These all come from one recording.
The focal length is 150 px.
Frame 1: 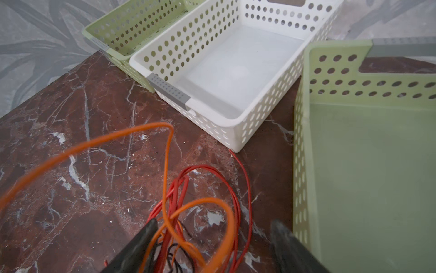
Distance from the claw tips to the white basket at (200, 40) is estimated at 32.5 cm.
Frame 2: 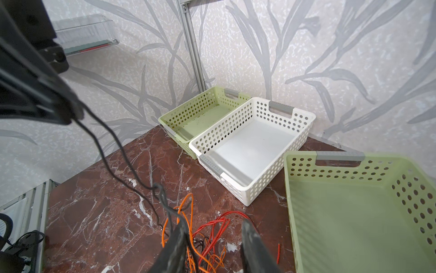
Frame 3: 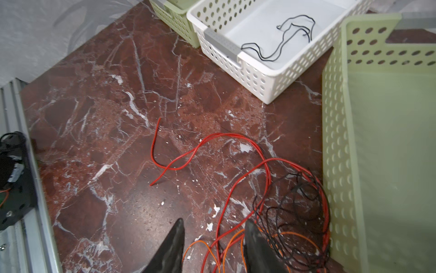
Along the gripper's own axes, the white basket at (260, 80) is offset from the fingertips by 7.5 cm right, 5.5 cm up and 18.2 cm forward.
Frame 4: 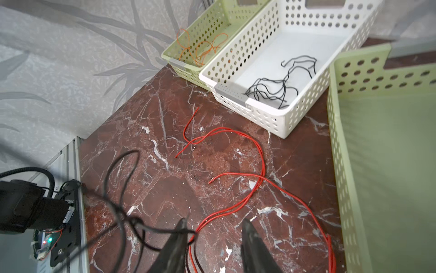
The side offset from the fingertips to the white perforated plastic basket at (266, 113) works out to 8.2 cm right.
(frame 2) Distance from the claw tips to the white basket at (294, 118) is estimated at 44.8 cm.
